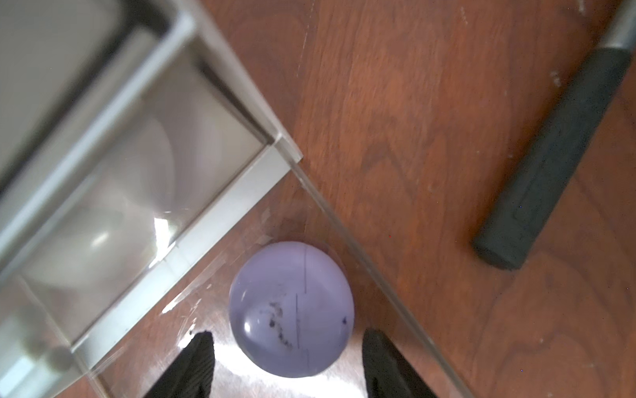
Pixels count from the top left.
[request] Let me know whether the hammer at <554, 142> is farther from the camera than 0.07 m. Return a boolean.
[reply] True
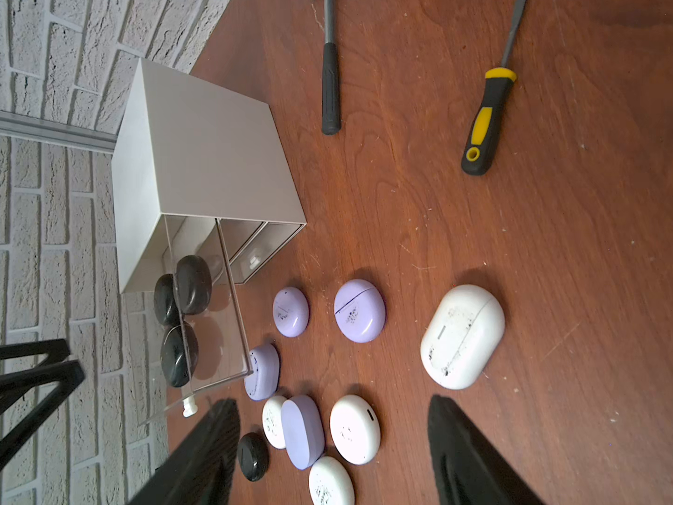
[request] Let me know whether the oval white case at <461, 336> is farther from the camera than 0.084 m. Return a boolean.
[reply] True
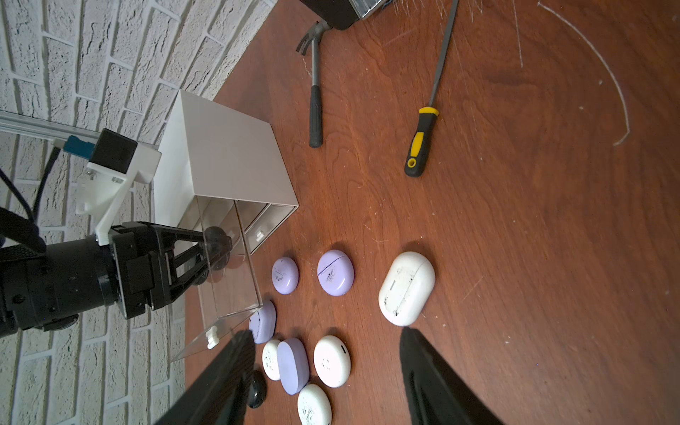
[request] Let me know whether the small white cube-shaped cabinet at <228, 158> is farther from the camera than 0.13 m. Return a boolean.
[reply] True
